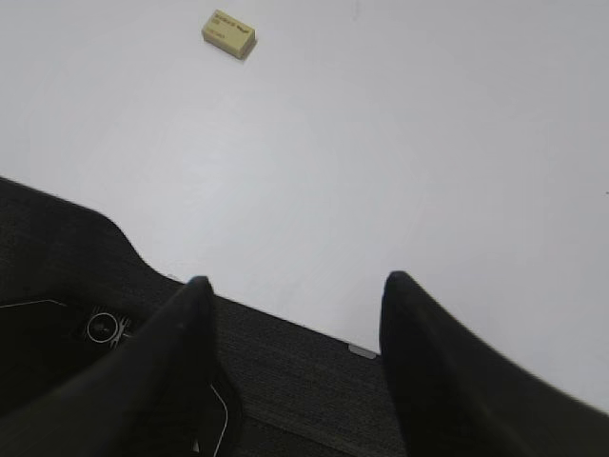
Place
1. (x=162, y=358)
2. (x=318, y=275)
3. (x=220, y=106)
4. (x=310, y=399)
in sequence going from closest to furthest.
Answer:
(x=162, y=358) → (x=318, y=275) → (x=220, y=106) → (x=310, y=399)

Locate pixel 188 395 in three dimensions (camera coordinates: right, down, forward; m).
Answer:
(-0.024, 0.037, 0.095)

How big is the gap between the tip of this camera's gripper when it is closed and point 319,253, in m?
0.184

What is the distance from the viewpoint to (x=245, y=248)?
302 mm

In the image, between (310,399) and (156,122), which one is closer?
(156,122)

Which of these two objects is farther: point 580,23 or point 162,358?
point 580,23

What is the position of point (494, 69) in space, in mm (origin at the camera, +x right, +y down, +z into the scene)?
(139, -105, 349)

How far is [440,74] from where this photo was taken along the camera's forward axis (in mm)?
344

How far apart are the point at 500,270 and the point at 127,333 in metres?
0.705

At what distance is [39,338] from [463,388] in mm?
819

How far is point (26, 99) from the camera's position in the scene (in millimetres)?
317

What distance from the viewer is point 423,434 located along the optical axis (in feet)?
0.297

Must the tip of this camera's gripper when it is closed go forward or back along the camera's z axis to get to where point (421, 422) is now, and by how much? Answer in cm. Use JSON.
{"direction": "back", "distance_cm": 2.9}

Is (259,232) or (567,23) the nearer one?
(259,232)

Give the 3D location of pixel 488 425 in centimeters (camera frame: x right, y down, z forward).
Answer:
(2.4, 2.8, 6.1)

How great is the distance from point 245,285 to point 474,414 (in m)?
0.240

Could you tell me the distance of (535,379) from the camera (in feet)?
0.245

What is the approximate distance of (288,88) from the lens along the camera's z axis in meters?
0.333

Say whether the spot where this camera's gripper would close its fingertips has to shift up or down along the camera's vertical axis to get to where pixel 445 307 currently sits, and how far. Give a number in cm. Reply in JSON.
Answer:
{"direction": "down", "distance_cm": 3.7}

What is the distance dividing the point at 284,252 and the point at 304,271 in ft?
0.060

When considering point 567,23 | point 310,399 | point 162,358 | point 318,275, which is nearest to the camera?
point 162,358

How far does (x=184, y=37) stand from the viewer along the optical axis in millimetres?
338

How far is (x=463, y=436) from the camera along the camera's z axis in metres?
0.069

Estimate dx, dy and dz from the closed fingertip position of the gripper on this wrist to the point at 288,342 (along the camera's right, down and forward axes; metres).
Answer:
(-0.036, 0.251, 0.859)

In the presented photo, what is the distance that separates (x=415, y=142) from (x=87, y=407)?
0.294 meters

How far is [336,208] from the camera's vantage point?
313 mm

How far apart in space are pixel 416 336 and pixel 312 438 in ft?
3.098
